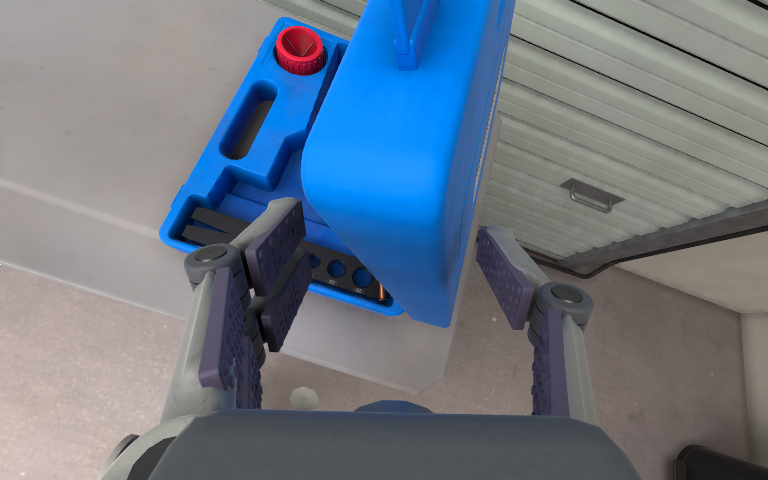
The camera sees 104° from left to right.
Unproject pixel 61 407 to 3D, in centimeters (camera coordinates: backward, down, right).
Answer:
(-90.0, 49.6, -95.5)

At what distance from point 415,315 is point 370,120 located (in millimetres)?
196

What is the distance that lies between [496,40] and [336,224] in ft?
0.366

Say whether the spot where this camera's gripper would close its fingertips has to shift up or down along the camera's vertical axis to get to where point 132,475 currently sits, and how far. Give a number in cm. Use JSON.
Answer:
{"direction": "down", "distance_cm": 2.3}

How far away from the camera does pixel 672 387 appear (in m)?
1.279

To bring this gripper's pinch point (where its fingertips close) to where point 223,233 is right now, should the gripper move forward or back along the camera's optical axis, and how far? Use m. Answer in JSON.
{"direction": "forward", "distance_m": 0.165}

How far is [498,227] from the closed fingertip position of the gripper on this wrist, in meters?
0.049

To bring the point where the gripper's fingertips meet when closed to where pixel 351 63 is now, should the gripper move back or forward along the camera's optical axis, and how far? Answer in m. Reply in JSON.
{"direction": "back", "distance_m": 0.053}

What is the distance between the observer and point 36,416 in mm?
885

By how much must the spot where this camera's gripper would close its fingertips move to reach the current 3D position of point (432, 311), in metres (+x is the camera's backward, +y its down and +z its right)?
(-0.062, 0.038, 0.028)

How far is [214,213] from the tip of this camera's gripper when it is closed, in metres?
0.242

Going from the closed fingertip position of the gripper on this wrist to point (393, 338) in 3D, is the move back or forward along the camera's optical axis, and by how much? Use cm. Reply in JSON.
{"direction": "forward", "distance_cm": 19.8}

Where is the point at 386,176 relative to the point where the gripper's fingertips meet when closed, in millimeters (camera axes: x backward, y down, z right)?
(66, -21, -3)

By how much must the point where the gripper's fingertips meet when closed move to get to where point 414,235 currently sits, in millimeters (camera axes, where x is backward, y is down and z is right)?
(55, -9, 4)

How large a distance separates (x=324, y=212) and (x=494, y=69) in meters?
0.138

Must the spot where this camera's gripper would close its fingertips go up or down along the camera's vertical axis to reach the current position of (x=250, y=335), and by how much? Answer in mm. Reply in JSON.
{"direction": "down", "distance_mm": 24}

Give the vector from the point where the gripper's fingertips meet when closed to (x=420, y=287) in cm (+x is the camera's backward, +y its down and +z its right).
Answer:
(-0.3, 1.4, 1.3)

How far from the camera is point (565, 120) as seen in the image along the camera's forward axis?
672mm

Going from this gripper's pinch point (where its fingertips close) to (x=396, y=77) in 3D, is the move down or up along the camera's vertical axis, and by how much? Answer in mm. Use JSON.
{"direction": "up", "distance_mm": 47}

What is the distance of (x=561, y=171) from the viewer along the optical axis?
0.826 metres
